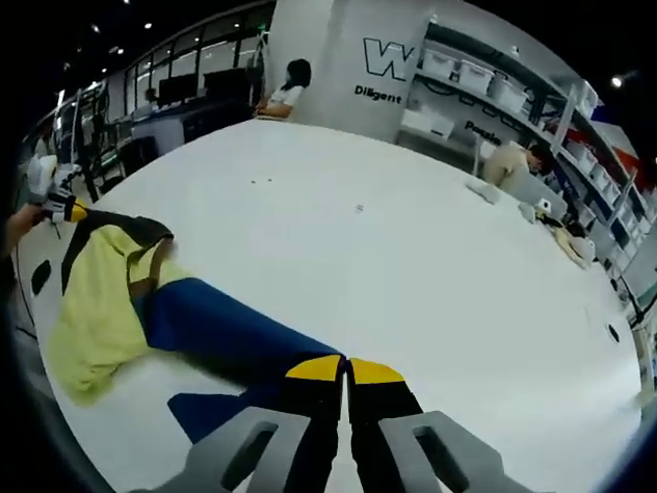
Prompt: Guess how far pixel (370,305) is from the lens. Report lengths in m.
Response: Approx. 0.251m

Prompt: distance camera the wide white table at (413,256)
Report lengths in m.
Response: Approx. 0.324m

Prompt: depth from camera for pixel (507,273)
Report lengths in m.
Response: Approx. 0.329m

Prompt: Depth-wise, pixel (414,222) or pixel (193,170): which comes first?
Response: Pixel (414,222)

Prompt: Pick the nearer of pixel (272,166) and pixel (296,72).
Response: Pixel (272,166)

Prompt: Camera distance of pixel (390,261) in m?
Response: Approx. 0.310m

